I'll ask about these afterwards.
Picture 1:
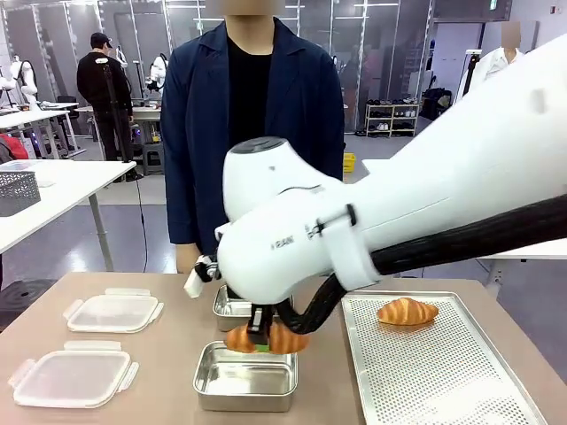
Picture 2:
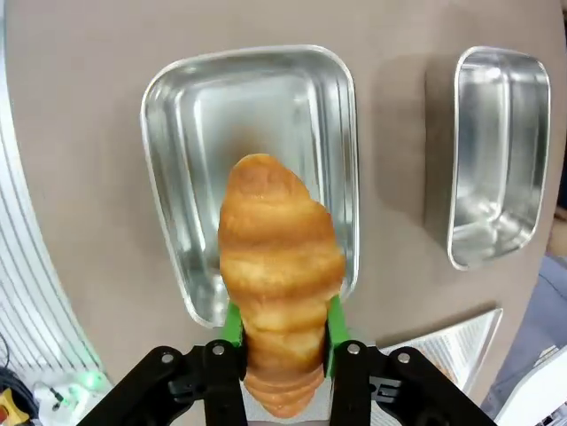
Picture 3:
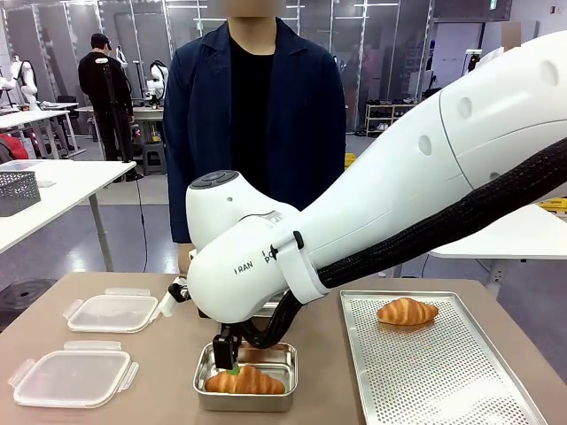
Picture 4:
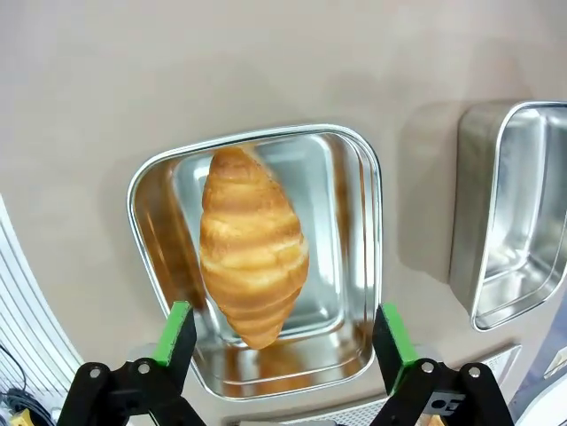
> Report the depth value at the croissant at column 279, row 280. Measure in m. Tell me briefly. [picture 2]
It's roughly 0.112 m from the lens.
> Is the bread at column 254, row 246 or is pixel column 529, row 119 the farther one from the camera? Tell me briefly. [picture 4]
That's pixel column 529, row 119.
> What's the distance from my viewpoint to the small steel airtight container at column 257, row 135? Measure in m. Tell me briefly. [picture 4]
The camera is 0.144 m from the small steel airtight container at column 257, row 135.
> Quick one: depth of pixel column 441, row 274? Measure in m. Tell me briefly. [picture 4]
0.260 m, roughly.
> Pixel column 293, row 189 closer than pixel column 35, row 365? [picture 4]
Yes
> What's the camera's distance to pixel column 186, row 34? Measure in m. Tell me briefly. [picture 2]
0.202 m or so.
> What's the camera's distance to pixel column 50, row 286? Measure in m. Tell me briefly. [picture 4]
The camera is 0.220 m from pixel column 50, row 286.
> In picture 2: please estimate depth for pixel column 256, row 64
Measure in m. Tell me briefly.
I'd say 0.189 m.
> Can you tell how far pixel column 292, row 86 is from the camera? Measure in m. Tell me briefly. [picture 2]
Somewhere near 0.221 m.
